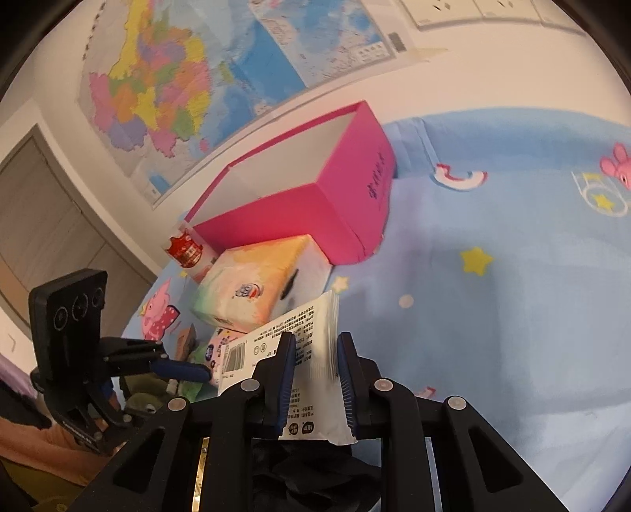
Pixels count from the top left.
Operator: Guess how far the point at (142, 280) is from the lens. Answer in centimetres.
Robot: 129.4
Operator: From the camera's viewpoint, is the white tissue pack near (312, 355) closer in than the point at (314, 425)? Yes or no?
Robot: No
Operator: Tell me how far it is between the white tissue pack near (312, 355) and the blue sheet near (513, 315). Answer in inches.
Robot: 5.1
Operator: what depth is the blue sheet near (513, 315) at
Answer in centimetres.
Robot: 11.8
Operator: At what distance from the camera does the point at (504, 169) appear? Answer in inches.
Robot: 7.8
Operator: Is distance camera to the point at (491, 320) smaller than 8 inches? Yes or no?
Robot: Yes
